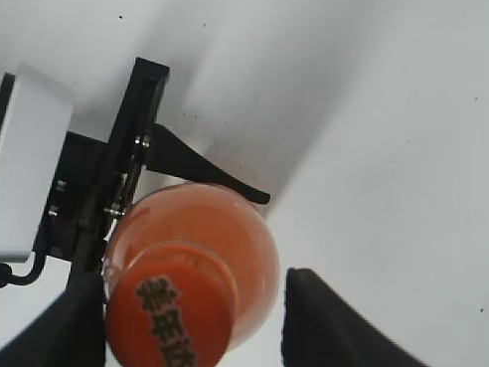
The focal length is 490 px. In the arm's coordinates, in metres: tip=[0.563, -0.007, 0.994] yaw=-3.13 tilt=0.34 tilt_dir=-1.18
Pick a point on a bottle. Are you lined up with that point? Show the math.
Bottle: pixel (192, 267)
Spot straight below the gripper: (195, 308)
Gap right in the image ≈ 0.000 m
Gap up in the image ≈ 0.013 m
Image right, in the arm's axes = (cos(yaw), sin(yaw)) = (cos(-3.13), sin(-3.13)) = (-1.000, -0.012)
Image up, in the arm's axes = (-sin(yaw), cos(yaw)) = (0.012, -1.000)
Move = gap right * image right + gap up * image up = 0.000 * (-1.000, -0.012) + 0.013 * (0.012, -1.000) = (0.000, -0.013) m
New position = tip + move = (0.563, -0.007) + (0.000, -0.013) = (0.563, -0.020) m
Length of the move = sqrt(0.000^2 + (-0.013)^2) = 0.013 m
Lined up (within 0.02 m)? 0.013 < 0.02, so yes
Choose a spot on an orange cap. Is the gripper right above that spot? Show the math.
Orange cap: pixel (170, 309)
Spot straight below the gripper: (195, 308)
Gap right in the image ≈ -0.004 m
Gap up in the image ≈ 0.003 m
Image right, in the arm's axes = (cos(yaw), sin(yaw)) = (cos(-3.13), sin(-3.13)) = (-1.000, -0.012)
Image up, in the arm's axes = (-sin(yaw), cos(yaw)) = (0.012, -1.000)
Move = gap right * image right + gap up * image up = -0.004 * (-1.000, -0.012) + 0.003 * (0.012, -1.000) = (0.004, -0.003) m
New position = tip + move = (0.563, -0.007) + (0.004, -0.003) = (0.567, -0.010) m
Length of the move = sqrt(0.004^2 + (-0.003)^2) = 0.005 m
Lined up (within 0.02 m)? 0.005 < 0.02, so yes
